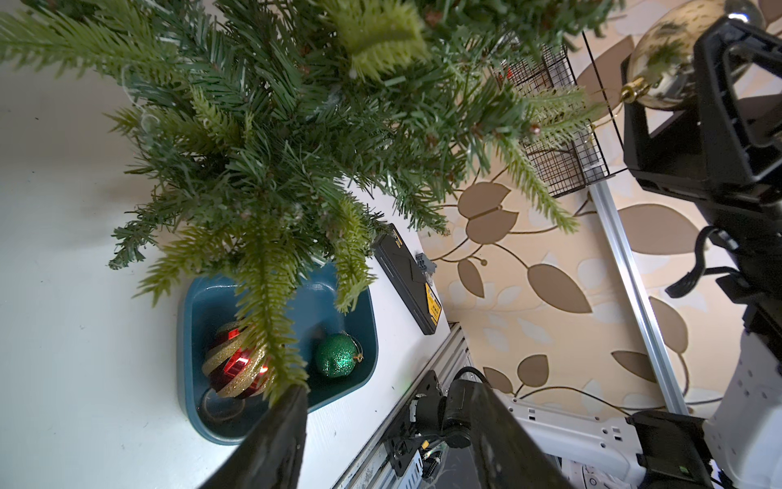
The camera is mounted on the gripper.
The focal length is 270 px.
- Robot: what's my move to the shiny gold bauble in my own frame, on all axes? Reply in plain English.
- Go 17.8 cm right, 10.0 cm up and 14.4 cm forward.
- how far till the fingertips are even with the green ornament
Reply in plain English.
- The green ornament is 20.3 cm ahead.
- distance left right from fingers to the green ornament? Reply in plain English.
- Roughly 7.0 cm left.
